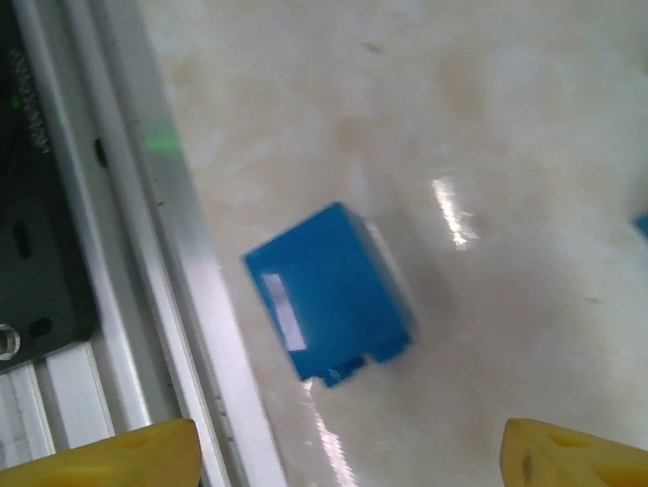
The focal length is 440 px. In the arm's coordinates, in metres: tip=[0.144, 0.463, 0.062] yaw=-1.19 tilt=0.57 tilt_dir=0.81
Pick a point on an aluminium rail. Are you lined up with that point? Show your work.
Aluminium rail: at (146, 225)
Going straight down, the gripper lands at: (390, 393)
Offset right in the picture: about -0.095 m
Offset up in the picture: about 0.059 m
Picture right, in the arm's axes = (cos(yaw), sin(yaw)) = (cos(-1.19), sin(-1.19)) = (0.372, -0.928)
Picture up, in the arm's axes = (-sin(yaw), cos(yaw)) = (0.928, 0.372)
Move = offset right * picture right + offset up * picture up = -0.095 * (0.372, -0.928) + 0.059 * (0.928, 0.372) = (0.019, 0.110) m
New position = tip + move = (0.144, 0.463) + (0.019, 0.110) = (0.163, 0.573) m
Length of the move = sqrt(0.019^2 + 0.110^2) = 0.112 m
Lined up (within 0.02 m)? 0.112 >= 0.02, so no
